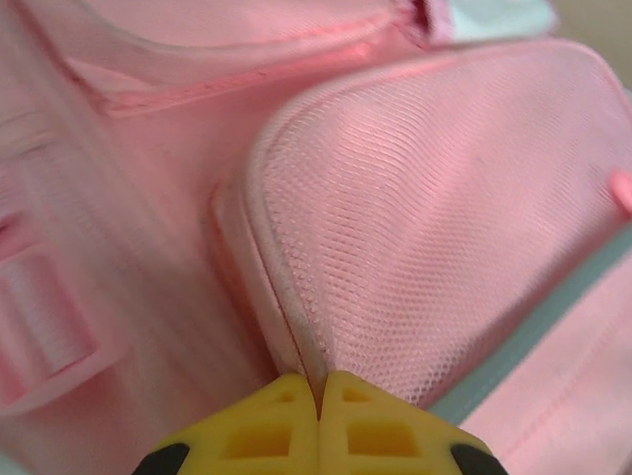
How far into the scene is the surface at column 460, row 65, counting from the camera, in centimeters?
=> 16.0 cm
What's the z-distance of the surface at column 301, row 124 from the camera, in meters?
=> 0.115 m
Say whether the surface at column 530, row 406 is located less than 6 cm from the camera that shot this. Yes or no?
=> no
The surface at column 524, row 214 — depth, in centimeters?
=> 15.5 cm
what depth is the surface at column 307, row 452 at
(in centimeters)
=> 6.2 cm
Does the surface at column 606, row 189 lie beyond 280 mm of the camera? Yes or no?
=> no
